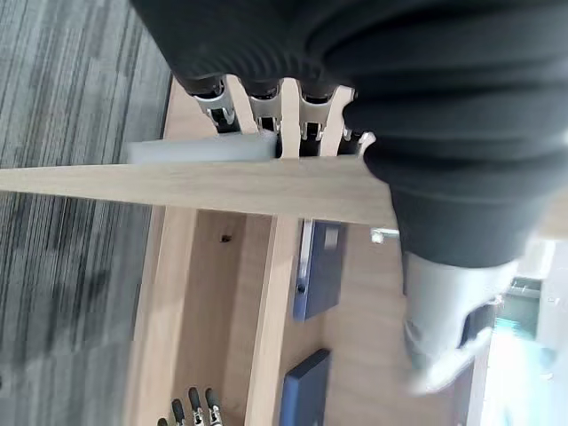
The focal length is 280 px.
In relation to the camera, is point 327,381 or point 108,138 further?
point 327,381

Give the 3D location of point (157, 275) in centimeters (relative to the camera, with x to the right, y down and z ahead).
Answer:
(-36.7, 12.7, 76.1)

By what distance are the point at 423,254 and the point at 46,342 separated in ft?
2.743

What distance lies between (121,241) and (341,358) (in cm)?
69.4

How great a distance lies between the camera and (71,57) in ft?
1.925

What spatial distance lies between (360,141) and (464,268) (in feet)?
0.301

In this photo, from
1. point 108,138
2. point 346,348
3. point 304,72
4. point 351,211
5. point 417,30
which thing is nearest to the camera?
point 417,30

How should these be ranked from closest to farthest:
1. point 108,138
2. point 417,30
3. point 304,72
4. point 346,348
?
point 417,30, point 304,72, point 108,138, point 346,348

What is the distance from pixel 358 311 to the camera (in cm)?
80.3

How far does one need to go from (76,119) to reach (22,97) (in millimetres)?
95

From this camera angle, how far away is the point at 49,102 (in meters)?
0.564

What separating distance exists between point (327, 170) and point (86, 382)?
894 millimetres

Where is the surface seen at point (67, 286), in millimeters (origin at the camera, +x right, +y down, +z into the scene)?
(-517, 132, 641)

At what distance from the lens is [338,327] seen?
0.826 metres

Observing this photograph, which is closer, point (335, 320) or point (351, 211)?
point (351, 211)

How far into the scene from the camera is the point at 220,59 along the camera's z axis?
0.075 metres

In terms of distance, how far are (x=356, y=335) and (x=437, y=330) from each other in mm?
788

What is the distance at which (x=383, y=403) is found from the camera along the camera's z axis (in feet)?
2.436

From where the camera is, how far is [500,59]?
4.2 cm

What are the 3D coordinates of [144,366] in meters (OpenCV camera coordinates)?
(-0.399, 0.374, 0.754)

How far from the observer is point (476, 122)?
0.047m

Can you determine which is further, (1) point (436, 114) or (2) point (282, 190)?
(2) point (282, 190)

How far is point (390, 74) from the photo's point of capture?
0.168ft
